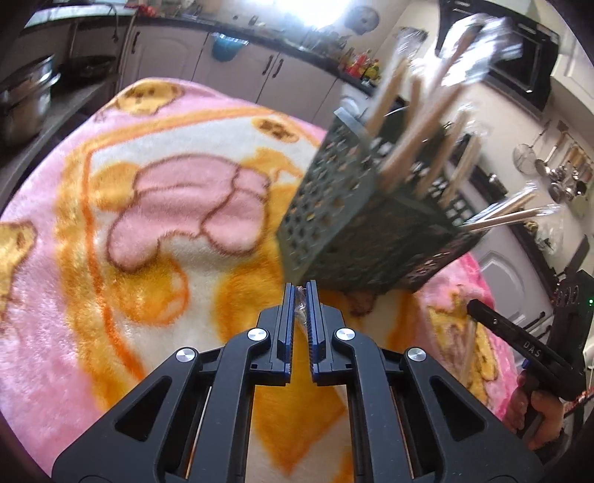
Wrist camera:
**Question:** Is the point at (364, 264) nearer to the camera than the point at (314, 62), or the other way round?
(A) the point at (314, 62)
(B) the point at (364, 264)
**Answer:** (B)

**Question:** What's the depth to the dark green perforated utensil caddy @ (356, 208)?
(A) 113 mm
(B) 187 mm
**Answer:** (A)

**Question:** Tell me how far into the scene the point at (417, 276) sits, measured from the camera.
(A) 221 mm
(B) 156 mm
**Answer:** (A)

**Question:** How far away from the viewer does the point at (442, 317) sit?
(A) 1065 mm
(B) 393 mm
(C) 239 mm
(D) 647 mm
**Answer:** (C)

